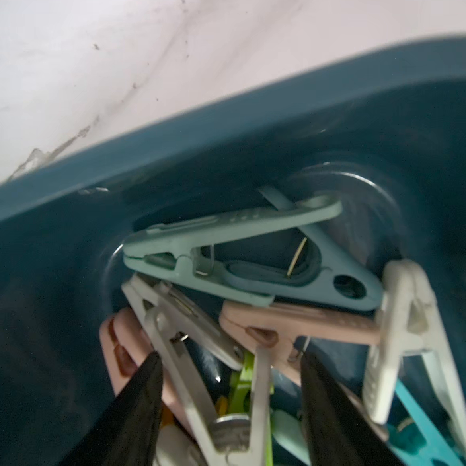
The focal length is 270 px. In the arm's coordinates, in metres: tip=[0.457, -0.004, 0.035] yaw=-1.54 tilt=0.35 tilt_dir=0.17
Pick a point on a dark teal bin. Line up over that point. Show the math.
Dark teal bin: pixel (4, 314)
Where the gripper would land: (233, 360)
Gap right in the image ≈ -0.060 m
Gap up in the image ≈ 0.029 m
Image right, in the arm's axes = (cos(yaw), sin(yaw)) = (cos(-1.54), sin(-1.54)) = (0.031, -1.000)
Image up, in the arm's axes = (-sin(yaw), cos(yaw)) = (1.000, 0.031)
Move = gap right × image right + gap up × image up = -0.060 × (0.031, -1.000) + 0.029 × (1.000, 0.031) = (0.027, 0.061) m
Target = tip + move = (0.457, -0.004) + (0.027, 0.061) = (0.484, 0.057) m
Length of the move = √(0.027² + 0.061²) = 0.067 m
Lined up before the move (within 0.02 m)? 0.067 ≥ 0.02, so no
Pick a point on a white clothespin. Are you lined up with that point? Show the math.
White clothespin: pixel (408, 317)
Where the gripper would land: (233, 360)
Gap right in the image ≈ 0.062 m
Gap up in the image ≈ 0.018 m
Image right, in the arm's axes = (cos(yaw), sin(yaw)) = (cos(-1.54), sin(-1.54)) = (0.031, -1.000)
Image up, in the arm's axes = (-sin(yaw), cos(yaw)) = (1.000, 0.031)
Move = gap right × image right + gap up × image up = 0.062 × (0.031, -1.000) + 0.018 × (1.000, 0.031) = (0.020, -0.061) m
Target = tip + move = (0.457, -0.004) + (0.020, -0.061) = (0.477, -0.065) m
Length of the move = √(0.020² + (-0.061)²) = 0.064 m
Lined up (within 0.02 m)? 0.064 ≥ 0.02, so no
